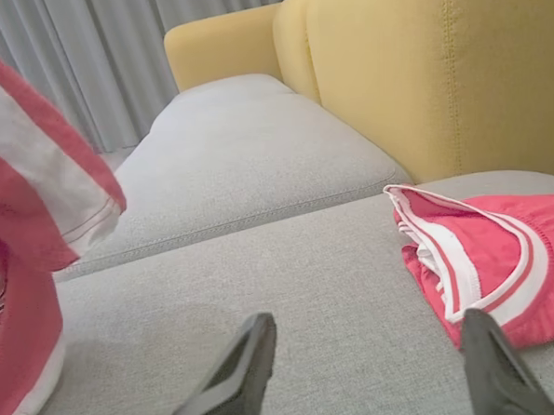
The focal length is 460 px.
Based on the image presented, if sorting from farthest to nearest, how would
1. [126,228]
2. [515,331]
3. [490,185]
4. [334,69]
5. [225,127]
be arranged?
1. [334,69]
2. [225,127]
3. [126,228]
4. [490,185]
5. [515,331]

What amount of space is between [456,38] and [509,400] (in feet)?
1.937

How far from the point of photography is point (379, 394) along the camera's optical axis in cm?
21.5

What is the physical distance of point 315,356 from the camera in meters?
0.254

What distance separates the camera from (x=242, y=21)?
282.4 centimetres

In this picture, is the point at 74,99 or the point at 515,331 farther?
the point at 74,99

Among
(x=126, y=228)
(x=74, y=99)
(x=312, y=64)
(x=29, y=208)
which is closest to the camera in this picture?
(x=29, y=208)

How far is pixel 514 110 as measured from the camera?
1.932 ft

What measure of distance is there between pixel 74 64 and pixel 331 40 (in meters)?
2.891

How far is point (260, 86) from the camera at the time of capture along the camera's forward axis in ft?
6.603

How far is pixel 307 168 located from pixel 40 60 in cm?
343.4

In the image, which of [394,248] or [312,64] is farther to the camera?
[312,64]

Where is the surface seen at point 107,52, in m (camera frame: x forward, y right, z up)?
(3.646, -1.147, 1.051)

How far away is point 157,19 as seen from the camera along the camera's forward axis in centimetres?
361.3

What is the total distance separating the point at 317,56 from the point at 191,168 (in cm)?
86.8

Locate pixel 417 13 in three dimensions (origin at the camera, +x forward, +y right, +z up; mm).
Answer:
(621, 184, 252)

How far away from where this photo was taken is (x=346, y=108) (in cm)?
119.3

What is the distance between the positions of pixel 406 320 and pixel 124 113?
3.749 metres

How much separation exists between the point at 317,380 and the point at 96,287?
0.861 ft

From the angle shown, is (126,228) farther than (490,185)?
Yes

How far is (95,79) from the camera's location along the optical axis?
367.5cm

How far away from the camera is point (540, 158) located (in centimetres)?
60.9

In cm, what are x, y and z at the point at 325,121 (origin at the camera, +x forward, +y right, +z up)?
(103.3, 10.7, 18.4)
